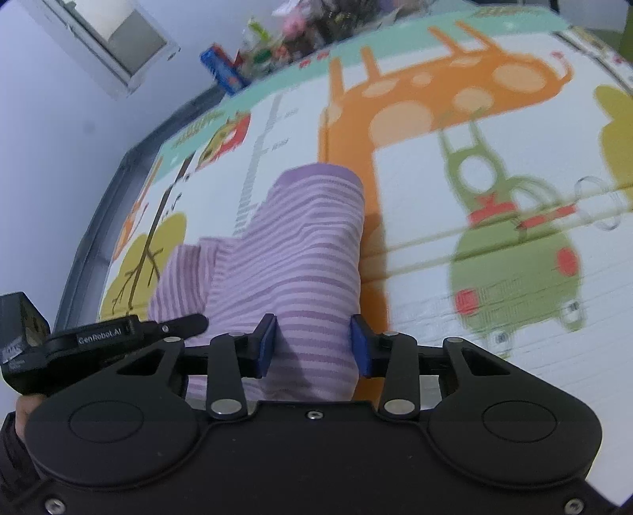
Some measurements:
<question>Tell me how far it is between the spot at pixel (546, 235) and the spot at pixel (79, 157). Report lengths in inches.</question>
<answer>80.7in</answer>
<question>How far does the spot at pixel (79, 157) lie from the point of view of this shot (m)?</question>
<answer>1.315m</answer>
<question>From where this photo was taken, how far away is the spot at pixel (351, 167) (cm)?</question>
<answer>32.0cm</answer>
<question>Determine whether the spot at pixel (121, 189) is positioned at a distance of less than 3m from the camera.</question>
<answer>yes</answer>
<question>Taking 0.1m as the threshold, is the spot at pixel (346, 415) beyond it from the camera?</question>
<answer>no</answer>
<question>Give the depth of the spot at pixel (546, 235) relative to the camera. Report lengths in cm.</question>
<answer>17.6cm</answer>
